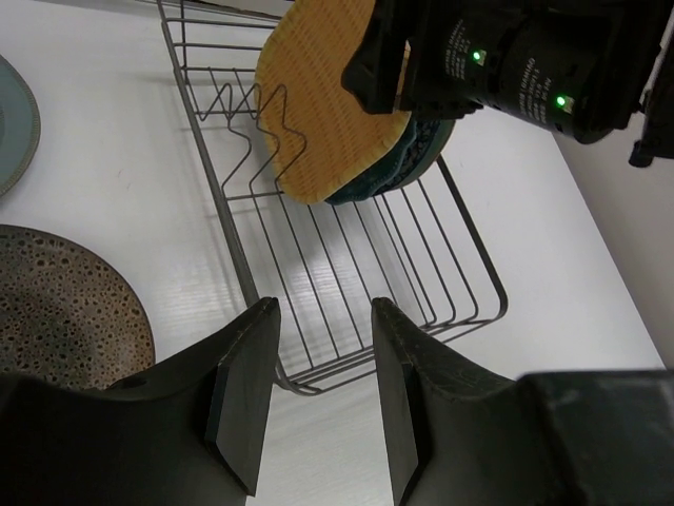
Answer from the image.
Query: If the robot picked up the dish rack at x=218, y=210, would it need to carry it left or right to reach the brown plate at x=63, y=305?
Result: left
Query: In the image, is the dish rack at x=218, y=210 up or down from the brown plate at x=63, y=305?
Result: up
